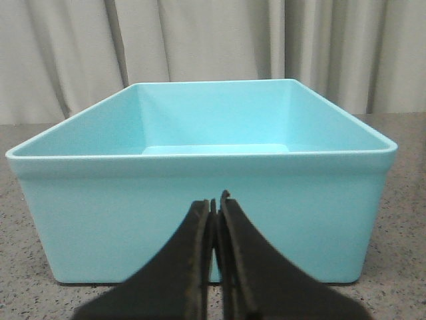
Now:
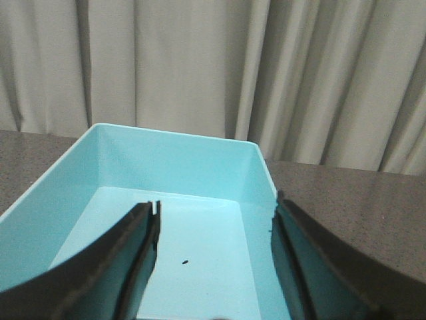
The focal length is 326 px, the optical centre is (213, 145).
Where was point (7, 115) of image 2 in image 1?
[55, 109]
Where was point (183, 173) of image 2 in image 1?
[225, 121]
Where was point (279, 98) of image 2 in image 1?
[312, 47]
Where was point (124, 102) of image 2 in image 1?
[158, 77]
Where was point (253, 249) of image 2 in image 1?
hidden
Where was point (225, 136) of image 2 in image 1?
hidden
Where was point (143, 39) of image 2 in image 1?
[168, 13]
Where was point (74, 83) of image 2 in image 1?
[111, 67]
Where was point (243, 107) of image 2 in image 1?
[276, 63]
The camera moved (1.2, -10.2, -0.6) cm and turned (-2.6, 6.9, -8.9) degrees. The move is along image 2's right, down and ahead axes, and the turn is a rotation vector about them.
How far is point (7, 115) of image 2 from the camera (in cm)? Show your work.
In image 1: (55, 109)
Lens distortion: small
Without the rotation = (55, 109) rotated by (2.6, -6.9, 8.9) degrees = (11, 62)
Parallax in y = 62 − 115 = -53 px
Pixels from centre = 62 − 145 = -83 px
Depth = (focal length × move down − pixels from centre × move ahead) / parallax = (326 × (-10.2) − (-83) × (-0.6)) / (-53) = (-3325.2 − 49.8) / (-53) = -3375 / (-53) = 63.7 cm
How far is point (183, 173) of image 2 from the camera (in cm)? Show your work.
In image 1: (225, 121)
Lens distortion: small
Without the rotation = (225, 121) rotated by (2.6, -6.9, 8.9) degrees = (191, 105)
Parallax in y = 105 − 173 = -68 px
Pixels from centre = 105 − 145 = -40 px
Depth = (focal length × move down − pixels from centre × move ahead) / parallax = (326 × (-10.2) − (-40) × (-0.6)) / (-68) = (-3325.2 − 24) / (-68) = -3349.2 / (-68) = 49.3 cm
